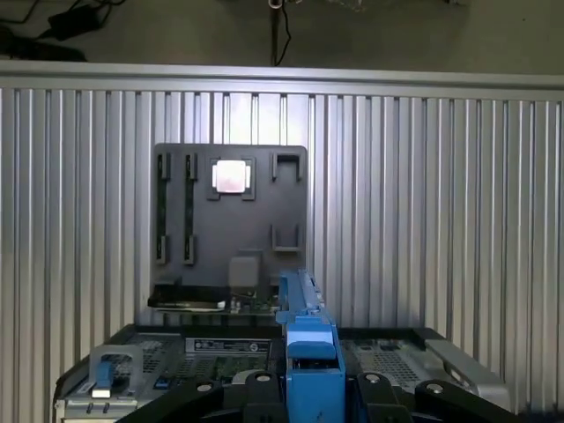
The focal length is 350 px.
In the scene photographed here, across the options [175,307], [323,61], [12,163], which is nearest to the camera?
[175,307]

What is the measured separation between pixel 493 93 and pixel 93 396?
0.609m

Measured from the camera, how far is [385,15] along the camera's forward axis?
1.333m

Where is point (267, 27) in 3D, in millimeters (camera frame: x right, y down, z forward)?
(-54, -723, 1325)

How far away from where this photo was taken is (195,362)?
417mm

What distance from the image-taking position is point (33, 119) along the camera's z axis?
46.5cm

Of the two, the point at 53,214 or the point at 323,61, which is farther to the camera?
the point at 323,61

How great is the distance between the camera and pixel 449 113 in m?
0.492

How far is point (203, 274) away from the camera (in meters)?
0.463

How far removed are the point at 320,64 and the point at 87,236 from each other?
1.117m

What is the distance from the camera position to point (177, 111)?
0.471 m

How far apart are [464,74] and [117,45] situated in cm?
126.7

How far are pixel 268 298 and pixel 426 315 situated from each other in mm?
230

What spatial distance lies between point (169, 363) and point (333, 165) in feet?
1.053

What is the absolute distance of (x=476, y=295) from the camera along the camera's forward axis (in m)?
0.494

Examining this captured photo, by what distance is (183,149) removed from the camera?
0.464 meters

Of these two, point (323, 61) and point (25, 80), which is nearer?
point (25, 80)

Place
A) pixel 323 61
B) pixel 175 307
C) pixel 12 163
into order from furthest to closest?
pixel 323 61 > pixel 12 163 > pixel 175 307

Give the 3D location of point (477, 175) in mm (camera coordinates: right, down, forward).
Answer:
(281, -57, 494)

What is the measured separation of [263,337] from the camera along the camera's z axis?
462mm

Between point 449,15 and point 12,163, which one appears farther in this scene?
point 449,15

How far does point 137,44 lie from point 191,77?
1.031 meters

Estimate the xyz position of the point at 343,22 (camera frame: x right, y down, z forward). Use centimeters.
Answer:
(23.7, -74.1, 132.1)
